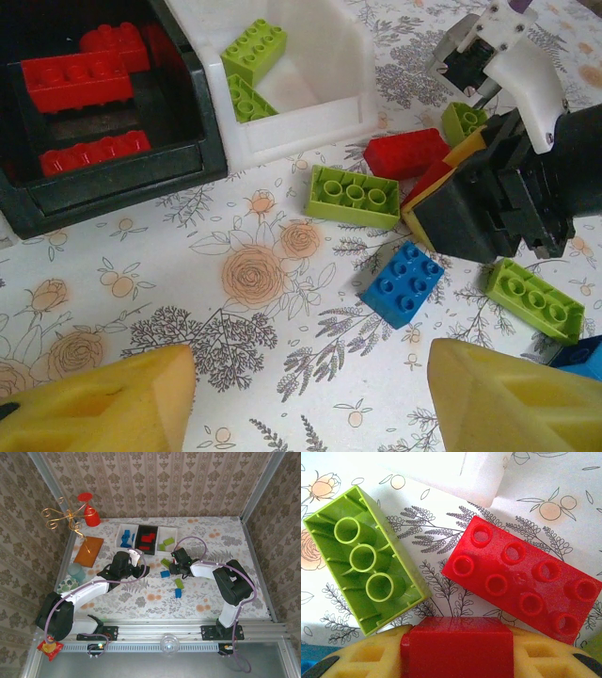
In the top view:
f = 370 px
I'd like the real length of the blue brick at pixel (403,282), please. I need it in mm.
Around 51 mm, longest side.
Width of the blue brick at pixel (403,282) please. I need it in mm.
About 32 mm.
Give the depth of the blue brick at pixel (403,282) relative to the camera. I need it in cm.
I'd say 23.1 cm.
